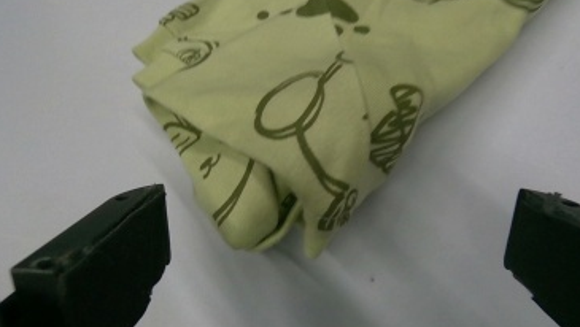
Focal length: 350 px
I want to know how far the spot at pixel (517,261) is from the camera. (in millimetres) 78 millimetres
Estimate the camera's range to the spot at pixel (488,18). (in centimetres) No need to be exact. 15 centimetres
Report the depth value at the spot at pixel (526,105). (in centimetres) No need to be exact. 15 centimetres
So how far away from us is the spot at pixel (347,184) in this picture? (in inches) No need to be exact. 4 inches
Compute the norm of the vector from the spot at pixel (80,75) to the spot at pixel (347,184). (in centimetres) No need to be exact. 18 centimetres
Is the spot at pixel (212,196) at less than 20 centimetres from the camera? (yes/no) yes
